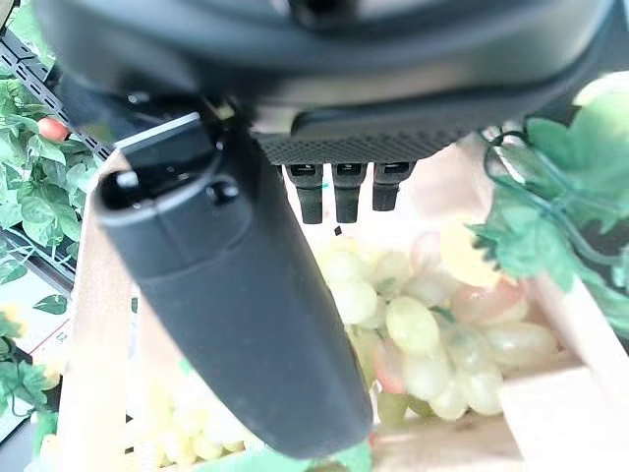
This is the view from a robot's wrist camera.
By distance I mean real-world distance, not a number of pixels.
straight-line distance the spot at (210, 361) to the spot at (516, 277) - 4.6 inches
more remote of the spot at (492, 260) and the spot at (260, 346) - The spot at (492, 260)
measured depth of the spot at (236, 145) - 2.1 inches
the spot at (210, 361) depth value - 2.7 inches
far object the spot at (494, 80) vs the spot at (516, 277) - The spot at (516, 277)
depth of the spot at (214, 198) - 2.0 inches
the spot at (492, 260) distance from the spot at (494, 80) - 3.6 inches
